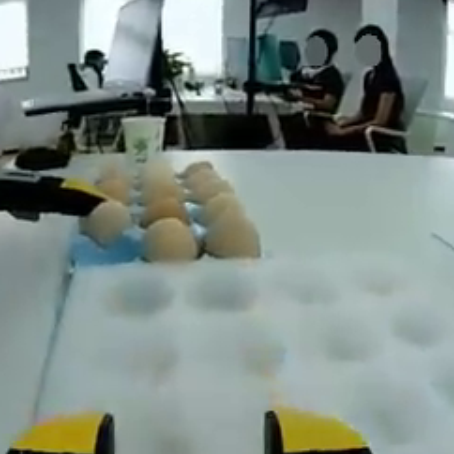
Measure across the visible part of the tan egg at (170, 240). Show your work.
Actual size ≈ 3.5 cm
Opposite edges: (143, 240), (194, 240)
Size in the image = 194 - 143 = 51 px
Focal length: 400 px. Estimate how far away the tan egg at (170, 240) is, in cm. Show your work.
Distance from the camera = focal length · actual size / size in the image = 400 · 3.5 / 51 = 27.5 cm
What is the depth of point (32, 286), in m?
0.296
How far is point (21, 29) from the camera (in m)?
4.031
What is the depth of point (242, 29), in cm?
419.8
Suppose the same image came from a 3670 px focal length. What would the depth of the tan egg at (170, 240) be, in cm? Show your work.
Distance from the camera = focal length · actual size / size in the image = 3670 · 3.5 / 51 = 251.9 cm
